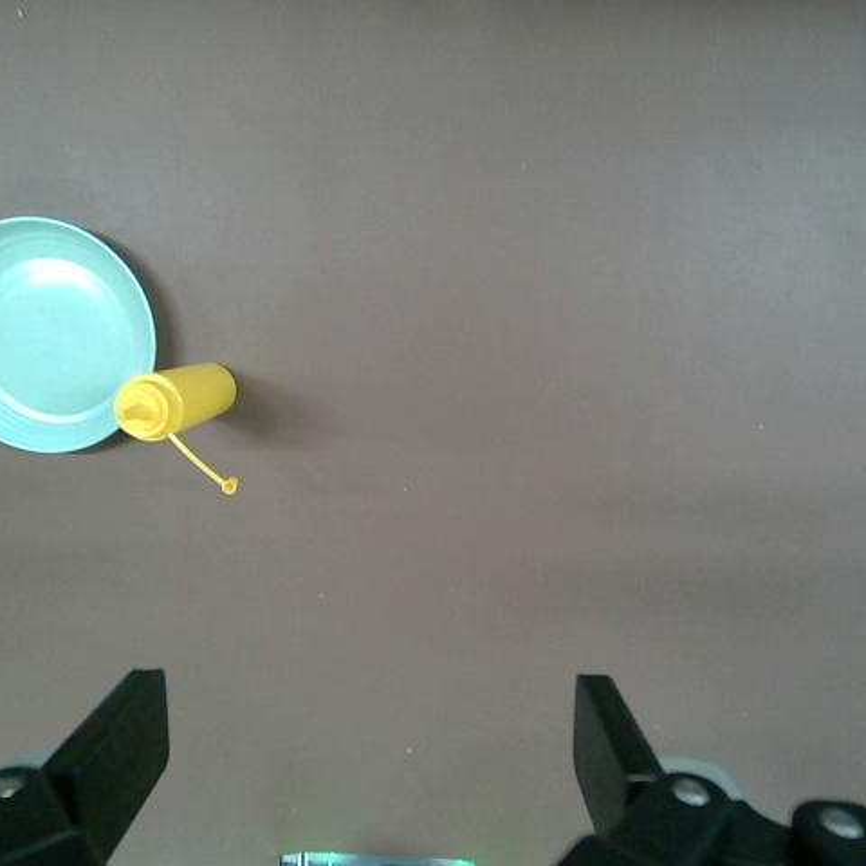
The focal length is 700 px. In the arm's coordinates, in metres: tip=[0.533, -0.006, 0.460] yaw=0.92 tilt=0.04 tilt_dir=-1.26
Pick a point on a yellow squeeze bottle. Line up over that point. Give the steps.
Yellow squeeze bottle: pixel (159, 405)
Where the gripper would land: (418, 425)
Error right in the image ≈ -0.171 m
Error up in the image ≈ 0.036 m
Image right, in the arm's axes = (cos(yaw), sin(yaw)) = (cos(0.92), sin(0.92)) = (0.606, 0.796)
Image up, in the arm's axes = (-sin(yaw), cos(yaw)) = (-0.796, 0.606)
Move = error right × image right + error up × image up = -0.171 × (0.606, 0.796) + 0.036 × (-0.796, 0.606) = (-0.132, -0.114) m
Target = tip + move = (0.533, -0.006) + (-0.132, -0.114) = (0.401, -0.120) m
Distance to move = √((-0.132)² + (-0.114)²) = 0.174 m
Already lined up (within 0.02 m)? 0.174 ≥ 0.02, so no
